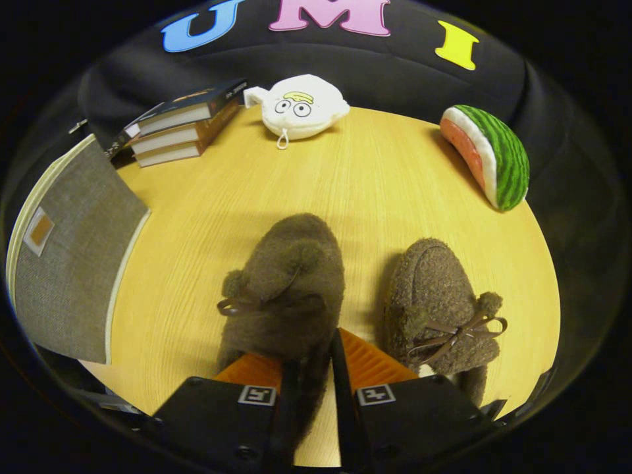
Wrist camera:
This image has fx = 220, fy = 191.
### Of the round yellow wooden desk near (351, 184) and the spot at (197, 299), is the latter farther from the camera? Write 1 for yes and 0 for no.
0

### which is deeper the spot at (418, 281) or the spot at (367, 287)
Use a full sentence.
Comparing the spot at (367, 287) and the spot at (418, 281), the more distant object is the spot at (367, 287).

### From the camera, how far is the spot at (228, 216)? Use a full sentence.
The spot at (228, 216) lies at roughly 0.254 m from the camera.

